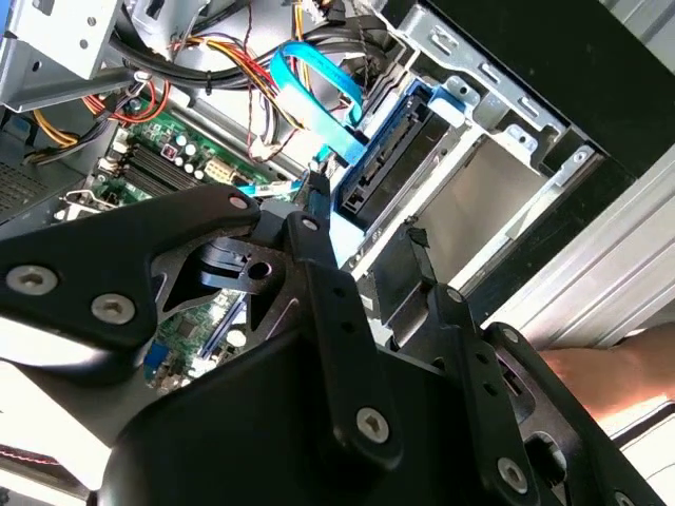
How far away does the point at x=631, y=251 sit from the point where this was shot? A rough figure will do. Close to 384 mm.
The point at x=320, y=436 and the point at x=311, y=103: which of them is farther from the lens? The point at x=311, y=103 is more distant.
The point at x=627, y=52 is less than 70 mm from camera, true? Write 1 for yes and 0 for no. 0
